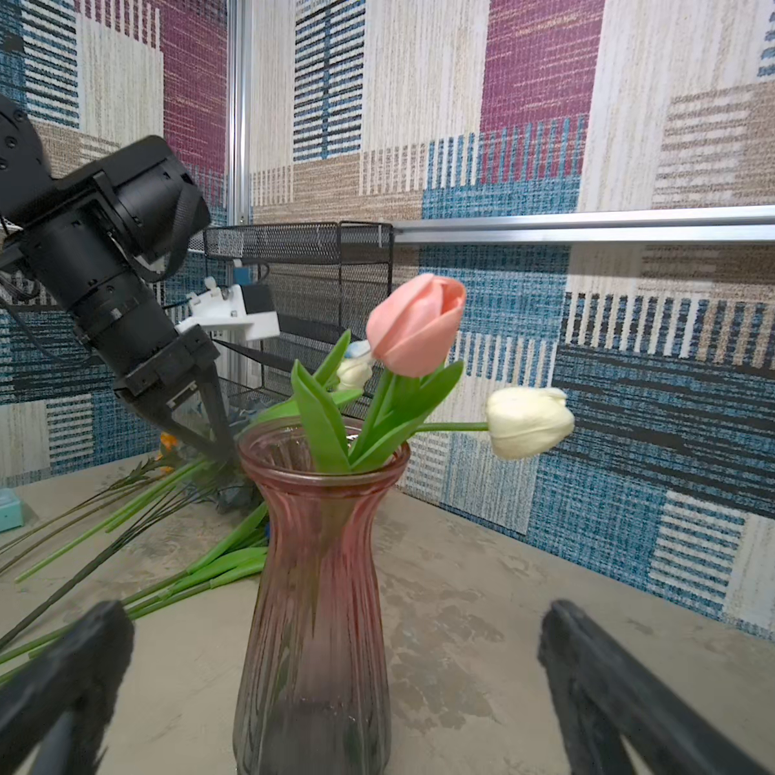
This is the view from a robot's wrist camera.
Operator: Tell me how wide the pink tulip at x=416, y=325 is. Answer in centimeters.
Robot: 3.3 cm
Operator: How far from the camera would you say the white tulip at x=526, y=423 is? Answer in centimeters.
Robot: 21.8 cm
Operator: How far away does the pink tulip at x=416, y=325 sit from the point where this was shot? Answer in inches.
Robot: 6.6 in
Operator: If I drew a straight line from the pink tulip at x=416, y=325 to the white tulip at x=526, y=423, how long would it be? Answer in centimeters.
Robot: 9.1 cm
